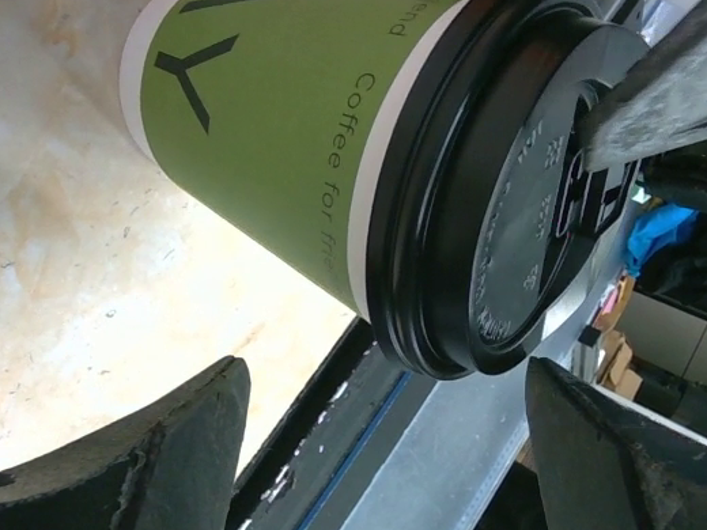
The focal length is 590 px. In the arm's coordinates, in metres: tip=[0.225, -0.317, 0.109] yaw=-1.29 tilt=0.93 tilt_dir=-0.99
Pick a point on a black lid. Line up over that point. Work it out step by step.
Black lid: at (492, 212)
Where the gripper would land: (157, 246)
Error right in the image ≈ -0.002 m
Error up in the image ≈ 0.055 m
Image right, in the arm's axes = (cos(yaw), sin(yaw)) = (cos(-1.29), sin(-1.29)) = (0.277, -0.961)
Image up, in the arm's axes = (-sin(yaw), cos(yaw)) = (0.961, 0.277)
Move = error right * image right + error up * image up = -0.002 * (0.277, -0.961) + 0.055 * (0.961, 0.277) = (0.052, 0.017) m
New position = tip + move = (0.225, -0.317) + (0.052, 0.017) = (0.277, -0.300) m
Length of the move = sqrt(0.052^2 + 0.017^2) = 0.055 m
Already lined up (within 0.02 m)? 0.055 >= 0.02, so no
